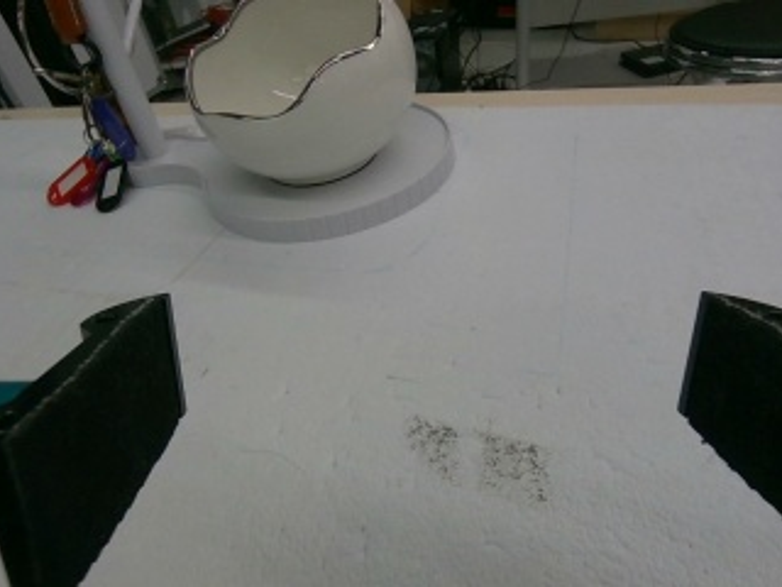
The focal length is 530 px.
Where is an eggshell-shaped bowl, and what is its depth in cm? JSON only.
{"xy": [336, 106], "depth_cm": 26.8}
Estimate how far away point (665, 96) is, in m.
0.396
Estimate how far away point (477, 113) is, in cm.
39.6
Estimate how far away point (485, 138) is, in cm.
36.3
